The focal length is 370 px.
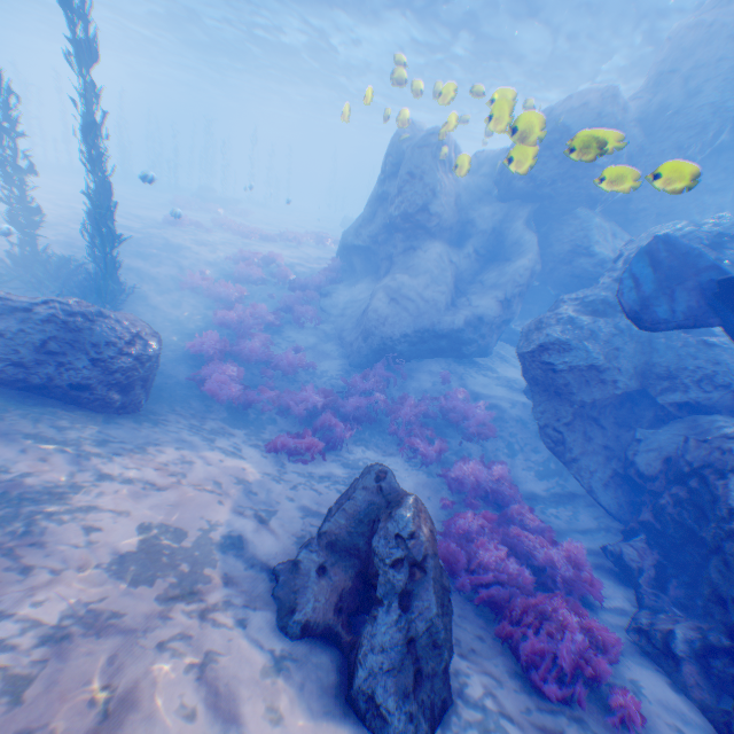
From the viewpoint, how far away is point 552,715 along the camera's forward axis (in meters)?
4.16

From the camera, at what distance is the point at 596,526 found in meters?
8.39

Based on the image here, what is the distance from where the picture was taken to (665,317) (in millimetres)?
6777

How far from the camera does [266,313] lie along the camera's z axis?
1411 centimetres

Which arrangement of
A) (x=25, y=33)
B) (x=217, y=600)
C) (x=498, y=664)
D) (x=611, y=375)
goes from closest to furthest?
(x=217, y=600) < (x=498, y=664) < (x=611, y=375) < (x=25, y=33)

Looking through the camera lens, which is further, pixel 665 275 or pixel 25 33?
pixel 25 33

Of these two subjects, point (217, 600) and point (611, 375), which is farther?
point (611, 375)

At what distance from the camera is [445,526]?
24.0ft

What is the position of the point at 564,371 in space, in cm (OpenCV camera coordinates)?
(462, 9, 857)

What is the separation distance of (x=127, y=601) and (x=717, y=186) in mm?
21085

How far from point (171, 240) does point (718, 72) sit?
22.5 meters

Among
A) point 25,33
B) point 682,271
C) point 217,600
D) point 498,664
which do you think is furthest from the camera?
point 25,33

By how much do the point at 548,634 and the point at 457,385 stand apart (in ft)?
26.3

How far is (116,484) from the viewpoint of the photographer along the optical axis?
5.32 meters

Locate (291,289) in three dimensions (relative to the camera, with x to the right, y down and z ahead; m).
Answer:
(-3.32, -3.42, 16.23)

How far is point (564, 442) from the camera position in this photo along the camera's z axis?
29.7 feet

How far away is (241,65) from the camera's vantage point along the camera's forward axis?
119 feet

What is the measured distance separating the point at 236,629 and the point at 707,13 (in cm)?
2158

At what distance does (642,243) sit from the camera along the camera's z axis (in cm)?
695

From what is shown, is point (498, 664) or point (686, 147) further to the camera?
point (686, 147)

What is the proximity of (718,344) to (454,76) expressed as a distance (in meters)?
28.0

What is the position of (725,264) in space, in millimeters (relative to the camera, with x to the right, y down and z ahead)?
(8942, -2561, 9156)

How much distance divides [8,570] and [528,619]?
6270 millimetres
